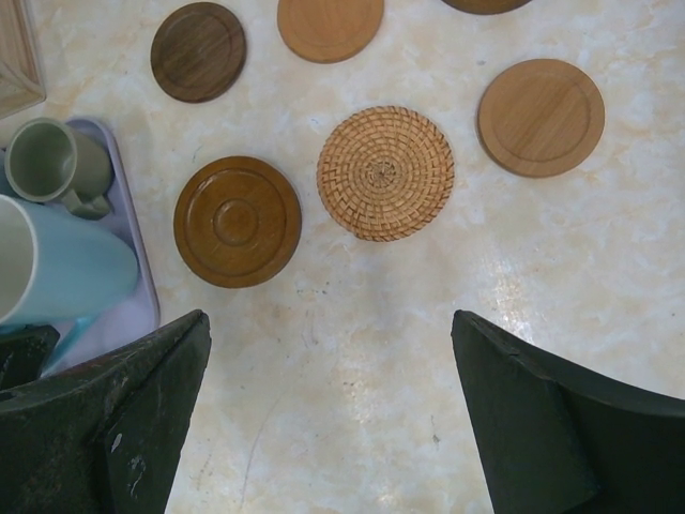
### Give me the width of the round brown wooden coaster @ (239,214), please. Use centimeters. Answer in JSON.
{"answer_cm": 11.0}

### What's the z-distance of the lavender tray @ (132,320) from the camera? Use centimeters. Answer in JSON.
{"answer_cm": 36.4}

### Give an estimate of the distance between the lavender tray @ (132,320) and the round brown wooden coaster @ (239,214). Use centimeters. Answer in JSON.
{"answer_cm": 13.4}

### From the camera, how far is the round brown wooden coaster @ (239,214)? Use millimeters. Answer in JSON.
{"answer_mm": 348}

